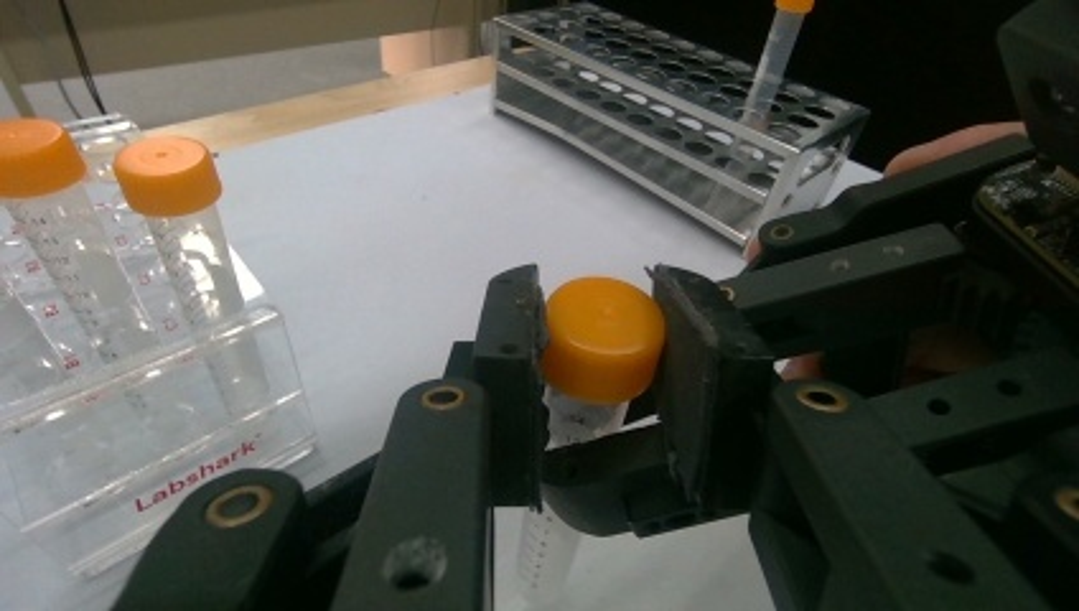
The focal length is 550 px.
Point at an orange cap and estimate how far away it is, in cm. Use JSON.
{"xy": [604, 319], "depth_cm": 9.7}
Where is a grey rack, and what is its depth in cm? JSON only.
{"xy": [665, 128], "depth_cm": 36.0}
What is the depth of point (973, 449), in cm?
8.2
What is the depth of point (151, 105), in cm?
181.0
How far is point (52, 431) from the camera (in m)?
0.137
